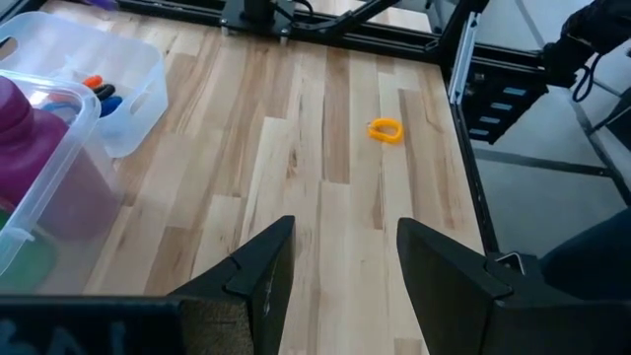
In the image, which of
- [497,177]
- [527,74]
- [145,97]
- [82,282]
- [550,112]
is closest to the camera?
[82,282]

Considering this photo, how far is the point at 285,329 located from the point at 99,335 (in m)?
0.331

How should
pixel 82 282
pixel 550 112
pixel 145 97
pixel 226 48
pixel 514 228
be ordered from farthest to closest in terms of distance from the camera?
pixel 550 112
pixel 514 228
pixel 226 48
pixel 145 97
pixel 82 282

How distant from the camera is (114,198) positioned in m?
0.362

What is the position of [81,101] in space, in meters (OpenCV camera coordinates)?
(-0.203, -0.068, 0.272)

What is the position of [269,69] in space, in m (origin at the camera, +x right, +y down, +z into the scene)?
(-0.082, -0.189, 0.546)

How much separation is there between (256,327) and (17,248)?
0.231m

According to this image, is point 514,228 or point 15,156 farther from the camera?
point 514,228

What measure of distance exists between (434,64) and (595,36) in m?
0.263

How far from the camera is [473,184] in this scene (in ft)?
1.570

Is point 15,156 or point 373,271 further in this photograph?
point 373,271

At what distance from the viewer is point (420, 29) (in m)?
0.681

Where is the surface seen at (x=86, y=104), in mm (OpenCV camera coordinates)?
(-196, -65, 268)

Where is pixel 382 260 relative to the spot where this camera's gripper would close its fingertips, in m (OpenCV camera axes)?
(0.069, 0.080, 0.282)

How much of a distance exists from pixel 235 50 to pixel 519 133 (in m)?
1.847

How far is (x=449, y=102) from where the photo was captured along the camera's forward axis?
0.574m

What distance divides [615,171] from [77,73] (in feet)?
8.038

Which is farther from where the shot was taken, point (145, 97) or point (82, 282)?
point (145, 97)

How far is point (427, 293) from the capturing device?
0.272 feet

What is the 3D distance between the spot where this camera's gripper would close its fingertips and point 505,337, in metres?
0.060

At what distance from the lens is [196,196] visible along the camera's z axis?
399 mm

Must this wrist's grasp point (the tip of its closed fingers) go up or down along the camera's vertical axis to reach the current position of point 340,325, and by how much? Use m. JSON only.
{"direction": "down", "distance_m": 0.138}

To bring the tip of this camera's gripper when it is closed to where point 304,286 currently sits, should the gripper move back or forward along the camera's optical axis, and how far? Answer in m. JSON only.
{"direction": "forward", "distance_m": 0.252}

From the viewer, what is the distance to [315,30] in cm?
58.6

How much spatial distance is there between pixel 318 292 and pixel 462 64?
0.465 meters

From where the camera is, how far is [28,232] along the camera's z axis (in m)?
0.211

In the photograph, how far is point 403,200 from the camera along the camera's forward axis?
44.4 centimetres
